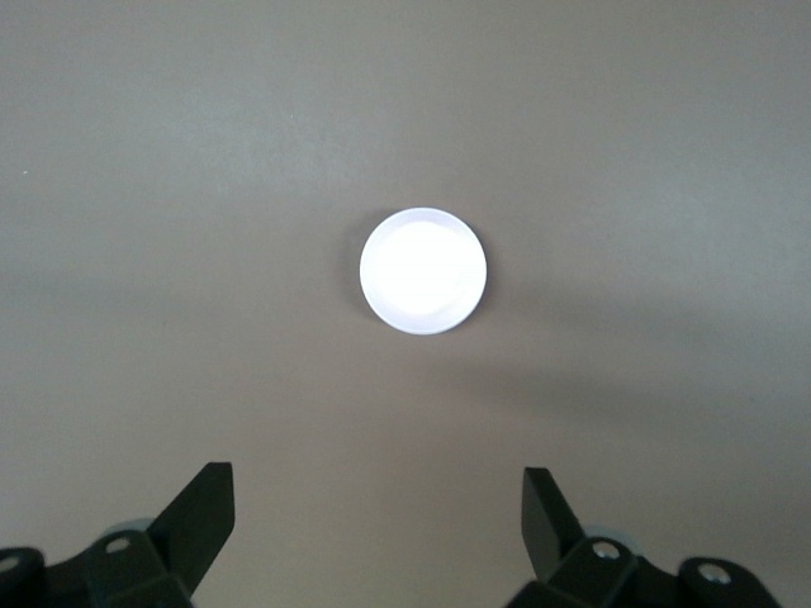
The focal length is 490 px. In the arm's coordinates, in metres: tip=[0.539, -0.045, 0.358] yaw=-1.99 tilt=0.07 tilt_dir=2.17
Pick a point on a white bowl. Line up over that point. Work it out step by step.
White bowl: at (422, 271)
Going straight down, the gripper lands at: (411, 321)
Error right in the picture ~ 0.013 m
Error up in the picture ~ 0.050 m
Picture right, in the arm's axes = (cos(yaw), sin(yaw)) = (cos(-1.99), sin(-1.99)) = (-0.407, -0.913)
Picture up, in the arm's axes = (-sin(yaw), cos(yaw)) = (0.913, -0.407)
Move = error right * picture right + error up * picture up = 0.013 * (-0.407, -0.913) + 0.050 * (0.913, -0.407) = (0.040, -0.032) m
New position = tip + move = (0.539, -0.045) + (0.040, -0.032) = (0.579, -0.077) m
Length of the move = sqrt(0.040**2 + (-0.032)**2) = 0.051 m
Lined up already (within 0.02 m)? 0.051 >= 0.02, so no
